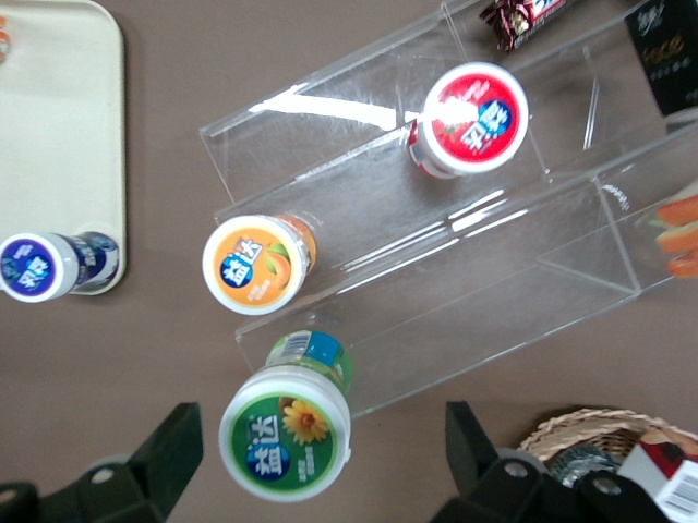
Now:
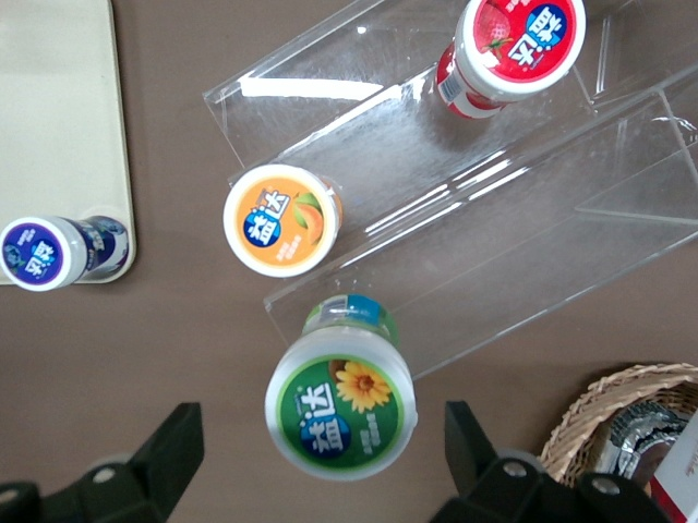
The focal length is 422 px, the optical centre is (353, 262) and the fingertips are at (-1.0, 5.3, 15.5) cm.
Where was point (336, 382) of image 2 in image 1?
[283, 416]
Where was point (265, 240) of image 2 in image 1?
[238, 281]
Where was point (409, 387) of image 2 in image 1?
[345, 427]
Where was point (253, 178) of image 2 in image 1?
[232, 226]
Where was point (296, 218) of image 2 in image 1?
[266, 265]
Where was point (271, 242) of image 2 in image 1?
[243, 283]
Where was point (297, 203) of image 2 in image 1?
[268, 251]
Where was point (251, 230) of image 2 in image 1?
[226, 272]
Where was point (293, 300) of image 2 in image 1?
[262, 332]
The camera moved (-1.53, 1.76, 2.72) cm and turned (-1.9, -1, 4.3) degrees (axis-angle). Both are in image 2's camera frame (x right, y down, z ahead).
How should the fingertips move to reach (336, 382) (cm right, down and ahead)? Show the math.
In image 1: (283, 416)
Lens distortion: small
Corrected for the turn = (283, 416) rotated by (1.9, 1, -4.3) degrees = (302, 404)
Disparity in x = 302 - 336 = -34 px
Pixels from centre = 302 - 353 = -51 px
Depth = (focal length * move right - pixels from centre * move ahead) / disparity = (422 * (-1.53) - (-51) * 2.72) / (-34) = (-645.66 - (-138.72)) / (-34) = -506.94 / (-34) = 14.9 cm
Right of the camera = (x - centre x) * depth / focal length = (336 - 353) * 14.9 / 422 = -0.6 cm
Down from the camera = (y - centre y) * depth / focal length = (382 - 262) * 14.9 / 422 = 4.2 cm
From the fingertips = (right, down, depth) - fingertips = (-0.6, 4.2, 14.9) - (-1.0, 5.3, 15.5) = (0.4, -1.1, -0.6) cm
Would closing now pinch that exact spot? maybe
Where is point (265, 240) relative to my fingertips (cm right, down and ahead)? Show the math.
In image 1: (238, 281)
Lens distortion: small
Corrected for the turn = (238, 281) rotated by (1.9, 1, -4.3) degrees = (247, 275)
Disparity in y = 275 - 240 = 35 px
Pixels from centre = 275 - 262 = 13 px
Depth = (focal length * move down - pixels from centre * move ahead) / disparity = (422 * 1.76 - 13 * 2.72) / 35 = (742.72 - 35.36) / 35 = 707.36 / 35 = 20.2 cm
Right of the camera = (x - centre x) * depth / focal length = (265 - 353) * 20.2 / 422 = -4.2 cm
Down from the camera = (y - centre y) * depth / focal length = (240 - 262) * 20.2 / 422 = -1.1 cm
From the fingertips = (right, down, depth) - fingertips = (-4.2, -1.1, 20.2) - (-1.0, 5.3, 15.5) = (-3.2, -6.4, 4.7) cm
Would closing now pinch that exact spot? no
